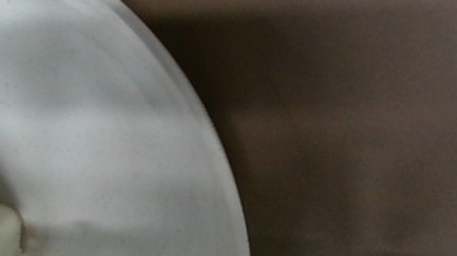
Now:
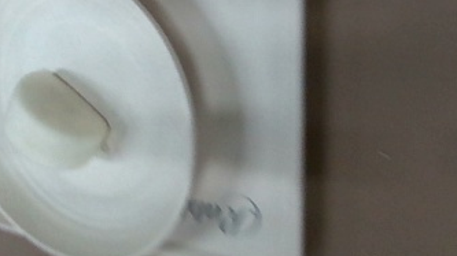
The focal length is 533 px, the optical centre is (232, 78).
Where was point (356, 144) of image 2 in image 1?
out of view
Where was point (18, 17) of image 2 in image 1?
out of view
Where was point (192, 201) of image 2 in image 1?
out of view
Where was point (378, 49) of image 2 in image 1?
out of view
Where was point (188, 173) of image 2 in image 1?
out of view
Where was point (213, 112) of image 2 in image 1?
out of view
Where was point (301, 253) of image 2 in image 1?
out of view
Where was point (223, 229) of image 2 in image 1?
out of view
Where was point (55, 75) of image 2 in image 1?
out of view
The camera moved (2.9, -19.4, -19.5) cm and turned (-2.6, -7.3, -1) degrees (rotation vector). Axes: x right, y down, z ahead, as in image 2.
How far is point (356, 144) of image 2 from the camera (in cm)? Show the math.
Match in image 1: out of view, so can't triangulate
Depth ≈ 27.0 cm
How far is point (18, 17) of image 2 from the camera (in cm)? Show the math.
Match in image 1: out of view, so can't triangulate
Depth ≈ 34.1 cm
